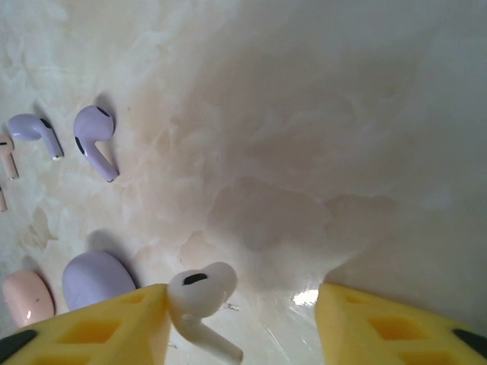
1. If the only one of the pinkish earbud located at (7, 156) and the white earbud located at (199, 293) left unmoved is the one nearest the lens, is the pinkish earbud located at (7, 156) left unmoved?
no
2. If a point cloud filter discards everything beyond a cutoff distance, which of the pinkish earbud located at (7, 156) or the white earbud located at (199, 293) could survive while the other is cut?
the white earbud
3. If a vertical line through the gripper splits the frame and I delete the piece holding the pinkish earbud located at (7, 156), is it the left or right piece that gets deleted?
left
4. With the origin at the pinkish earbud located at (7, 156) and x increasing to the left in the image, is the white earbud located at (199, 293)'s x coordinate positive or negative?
negative
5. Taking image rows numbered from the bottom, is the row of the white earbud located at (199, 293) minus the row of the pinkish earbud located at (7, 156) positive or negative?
negative
